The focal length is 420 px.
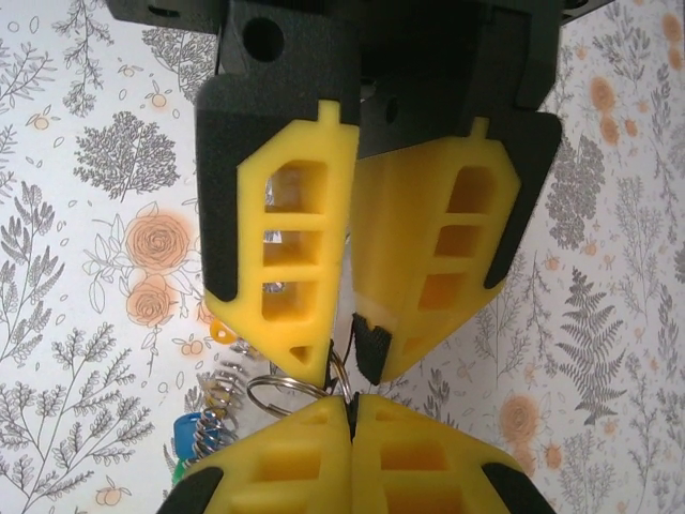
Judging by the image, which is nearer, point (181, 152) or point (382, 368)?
point (382, 368)

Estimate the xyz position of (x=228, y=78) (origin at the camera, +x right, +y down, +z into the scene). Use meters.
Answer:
(-0.017, -0.026, 0.062)

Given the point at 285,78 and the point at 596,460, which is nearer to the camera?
the point at 285,78

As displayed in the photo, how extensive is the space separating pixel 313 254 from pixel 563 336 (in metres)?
0.40

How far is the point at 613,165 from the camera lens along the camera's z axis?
0.47 m

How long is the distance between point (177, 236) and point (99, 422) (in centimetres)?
12.6

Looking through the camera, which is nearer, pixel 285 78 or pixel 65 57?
pixel 285 78

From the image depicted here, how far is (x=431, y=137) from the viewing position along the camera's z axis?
8.1 cm

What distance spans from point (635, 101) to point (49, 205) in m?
0.60

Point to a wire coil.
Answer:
(219,398)

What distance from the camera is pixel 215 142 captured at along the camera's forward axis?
0.210 feet

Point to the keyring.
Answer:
(289, 379)

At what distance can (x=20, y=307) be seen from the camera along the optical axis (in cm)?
24.7

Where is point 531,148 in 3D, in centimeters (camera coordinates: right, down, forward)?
(3.7, -2.1, 8.2)

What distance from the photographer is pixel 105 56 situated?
0.28m

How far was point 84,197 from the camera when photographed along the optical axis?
0.871 feet

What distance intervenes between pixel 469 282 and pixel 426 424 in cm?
3.4

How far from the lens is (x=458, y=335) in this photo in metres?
0.36

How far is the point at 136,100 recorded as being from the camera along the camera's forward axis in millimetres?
283
